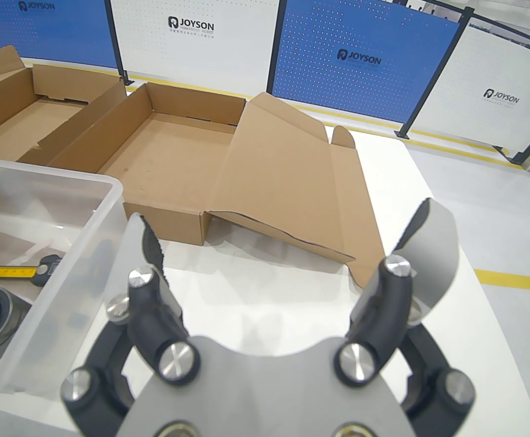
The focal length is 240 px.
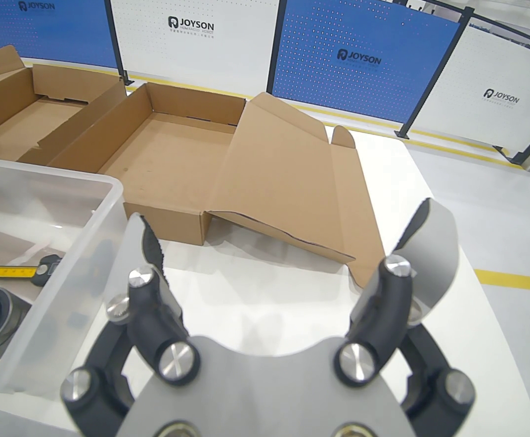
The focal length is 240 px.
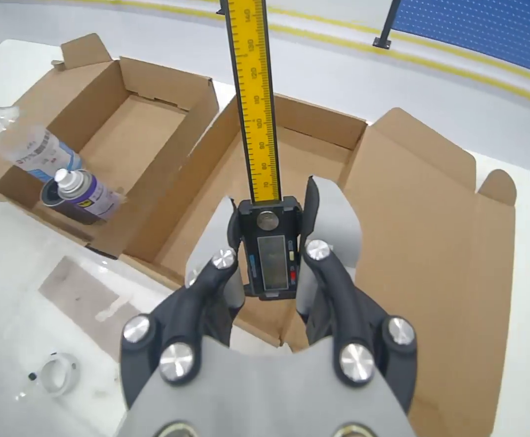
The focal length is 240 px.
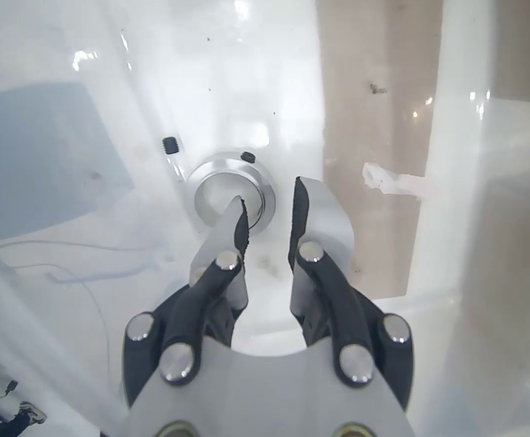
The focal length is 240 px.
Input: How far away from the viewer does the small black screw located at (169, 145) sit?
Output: Depth: 121 millimetres.
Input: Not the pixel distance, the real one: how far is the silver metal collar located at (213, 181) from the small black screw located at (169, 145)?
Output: Just about 30 millimetres.
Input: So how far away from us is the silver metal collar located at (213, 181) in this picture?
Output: Around 135 millimetres.
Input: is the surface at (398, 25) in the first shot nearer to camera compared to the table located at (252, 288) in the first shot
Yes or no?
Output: no
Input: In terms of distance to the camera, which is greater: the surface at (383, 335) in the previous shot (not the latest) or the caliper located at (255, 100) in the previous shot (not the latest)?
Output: The caliper located at (255, 100) in the previous shot (not the latest), by depth.
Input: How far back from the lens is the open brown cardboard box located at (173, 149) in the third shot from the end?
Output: I'd estimate 440 millimetres.
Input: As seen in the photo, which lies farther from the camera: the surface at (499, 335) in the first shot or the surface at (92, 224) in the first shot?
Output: The surface at (499, 335) in the first shot, by depth.
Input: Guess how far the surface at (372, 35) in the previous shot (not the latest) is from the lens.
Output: About 1825 millimetres from the camera.
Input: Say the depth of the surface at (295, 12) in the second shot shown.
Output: The depth is 1767 millimetres.
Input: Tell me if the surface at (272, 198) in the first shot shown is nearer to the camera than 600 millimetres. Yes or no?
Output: yes
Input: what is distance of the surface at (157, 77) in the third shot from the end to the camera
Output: Close to 2318 millimetres.
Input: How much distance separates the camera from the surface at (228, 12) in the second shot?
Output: It's roughly 1824 millimetres from the lens.
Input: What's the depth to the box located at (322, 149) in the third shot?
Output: Its depth is about 397 millimetres.
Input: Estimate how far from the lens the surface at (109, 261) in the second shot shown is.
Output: Roughly 244 millimetres.
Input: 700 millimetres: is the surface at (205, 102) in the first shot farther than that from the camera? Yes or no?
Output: no
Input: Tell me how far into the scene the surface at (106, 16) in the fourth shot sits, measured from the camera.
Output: Around 95 millimetres.
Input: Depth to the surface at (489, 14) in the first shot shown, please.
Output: Close to 2085 millimetres.
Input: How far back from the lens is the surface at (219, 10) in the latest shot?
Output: Depth: 95 millimetres.
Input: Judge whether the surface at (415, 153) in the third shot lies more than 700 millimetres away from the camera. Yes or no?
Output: no
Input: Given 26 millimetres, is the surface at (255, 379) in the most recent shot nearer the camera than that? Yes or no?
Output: no
